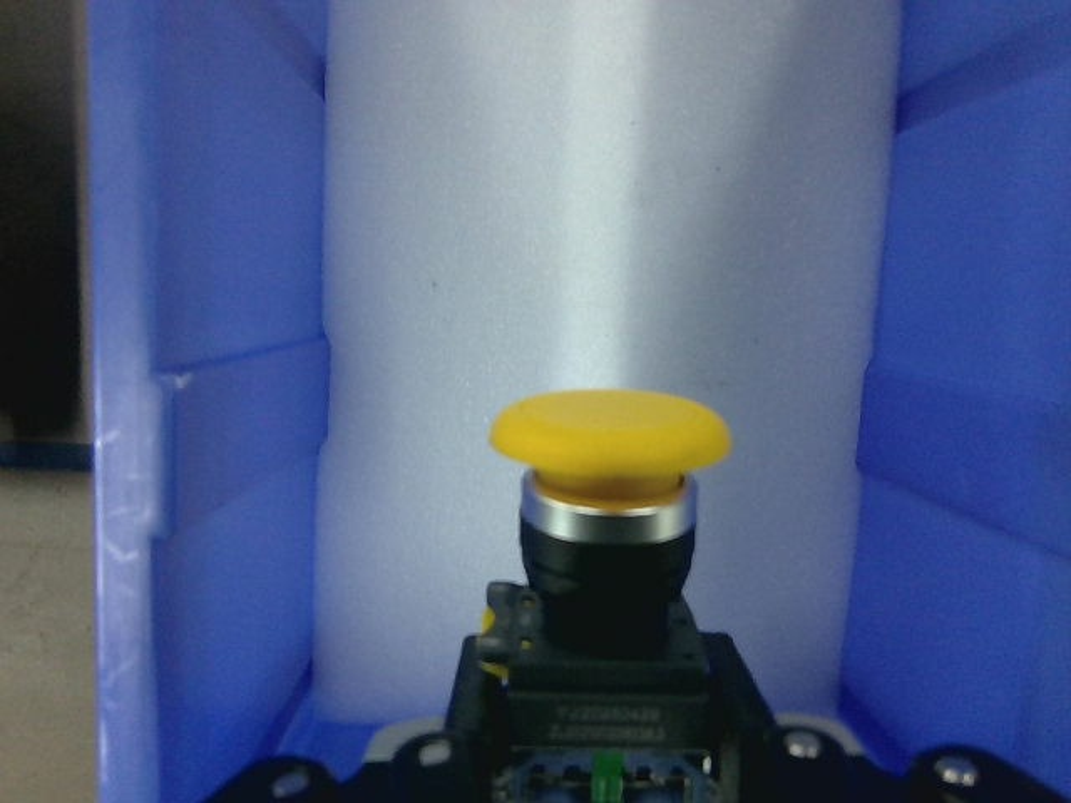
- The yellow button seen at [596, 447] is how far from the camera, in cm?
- 12.7 cm
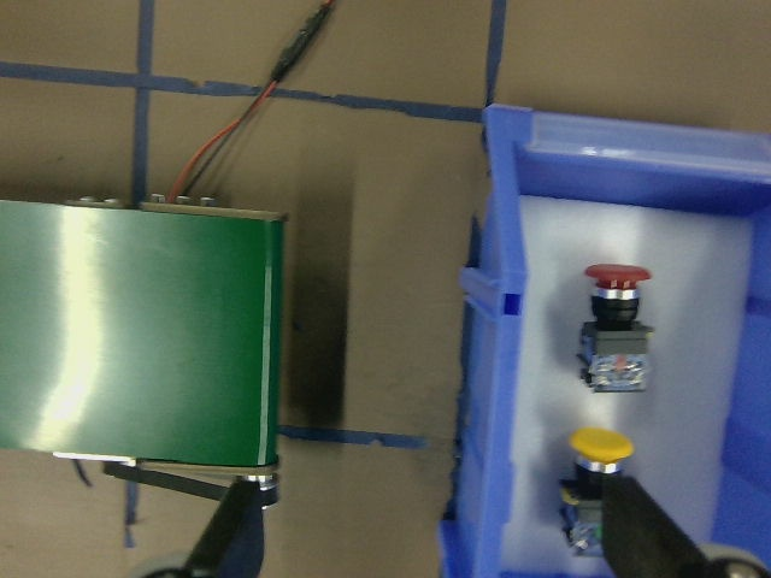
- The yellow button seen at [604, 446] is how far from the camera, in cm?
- 37.5 cm
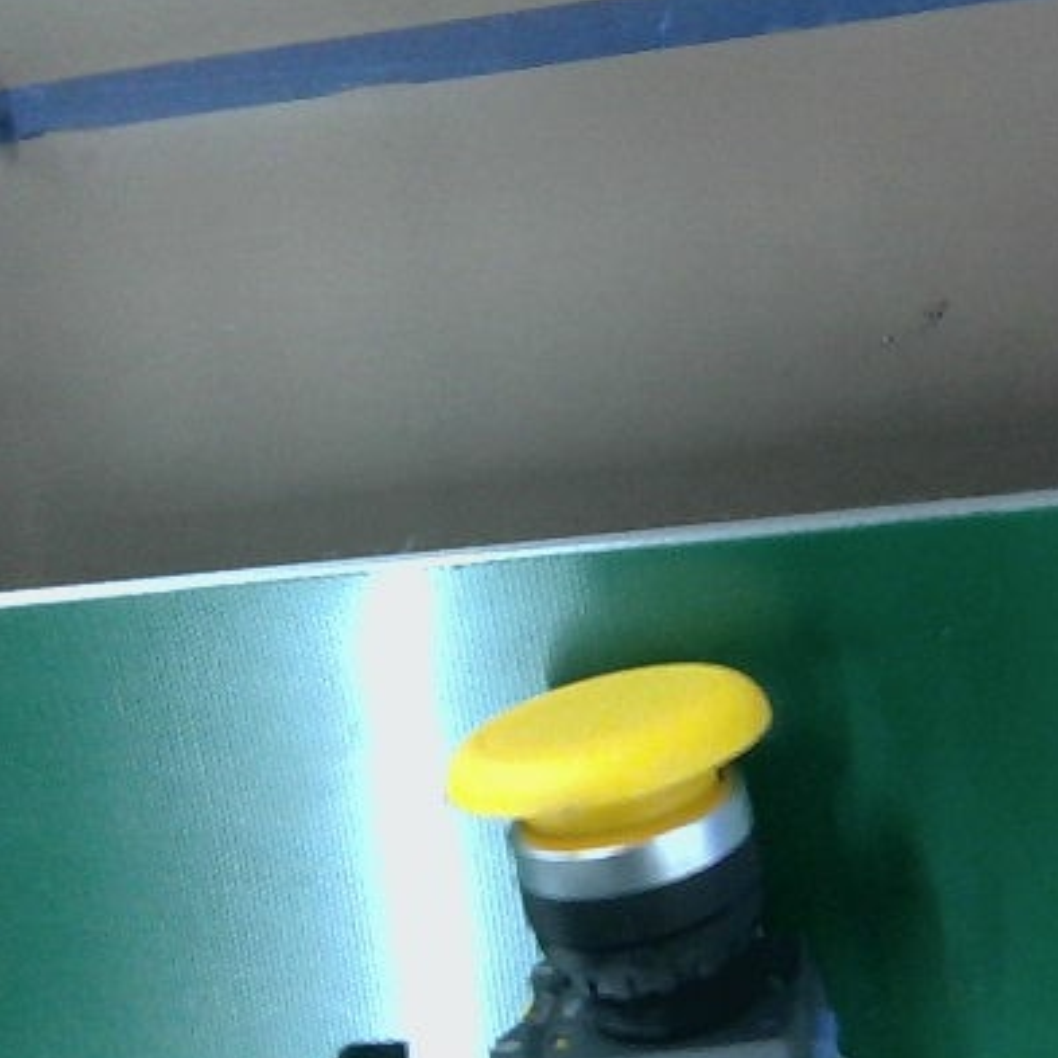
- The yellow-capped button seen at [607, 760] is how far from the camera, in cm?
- 14.0 cm
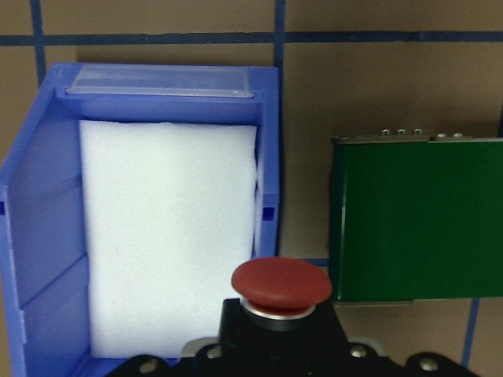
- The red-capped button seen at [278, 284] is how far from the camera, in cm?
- 14.6 cm
